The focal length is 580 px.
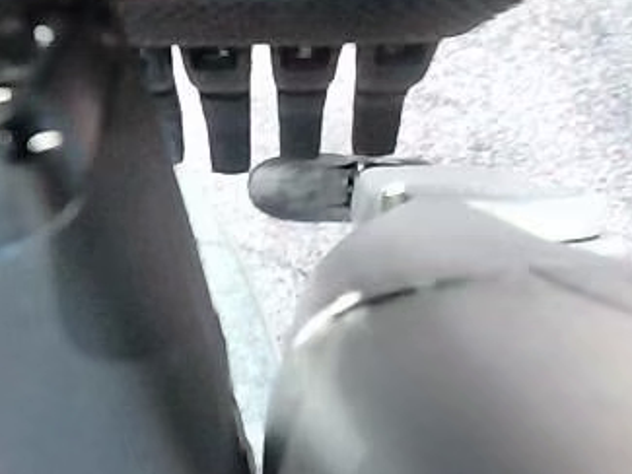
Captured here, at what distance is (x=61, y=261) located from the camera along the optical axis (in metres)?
0.060

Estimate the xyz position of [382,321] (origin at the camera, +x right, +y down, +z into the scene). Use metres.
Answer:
(0.009, 0.012, 0.089)

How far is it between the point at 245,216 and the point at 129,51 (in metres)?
0.495

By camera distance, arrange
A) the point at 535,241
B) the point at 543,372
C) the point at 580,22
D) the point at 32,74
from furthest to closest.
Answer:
the point at 580,22, the point at 535,241, the point at 543,372, the point at 32,74

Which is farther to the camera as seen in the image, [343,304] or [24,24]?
[343,304]

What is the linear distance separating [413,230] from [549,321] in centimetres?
2.7

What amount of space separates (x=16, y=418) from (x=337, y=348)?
4.5cm

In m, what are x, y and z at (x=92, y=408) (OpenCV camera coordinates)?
(-0.028, 0.021, 0.072)

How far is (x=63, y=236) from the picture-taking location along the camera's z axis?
59 mm

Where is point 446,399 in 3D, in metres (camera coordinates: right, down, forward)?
(0.016, 0.021, 0.079)

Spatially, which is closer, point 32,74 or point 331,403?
point 32,74

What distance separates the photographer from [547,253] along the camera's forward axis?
0.330ft

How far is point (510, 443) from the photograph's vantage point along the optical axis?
0.245ft

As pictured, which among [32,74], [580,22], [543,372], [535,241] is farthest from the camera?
[580,22]

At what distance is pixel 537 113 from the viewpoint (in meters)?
0.545

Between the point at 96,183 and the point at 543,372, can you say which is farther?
the point at 543,372

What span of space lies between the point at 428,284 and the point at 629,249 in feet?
1.704

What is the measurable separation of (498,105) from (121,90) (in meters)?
0.528

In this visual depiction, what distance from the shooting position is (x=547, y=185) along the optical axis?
0.549 meters

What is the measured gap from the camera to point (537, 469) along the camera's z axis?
7.3cm

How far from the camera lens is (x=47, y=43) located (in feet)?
0.178

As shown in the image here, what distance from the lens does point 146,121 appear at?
2.53 inches

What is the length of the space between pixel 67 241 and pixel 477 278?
0.061 meters
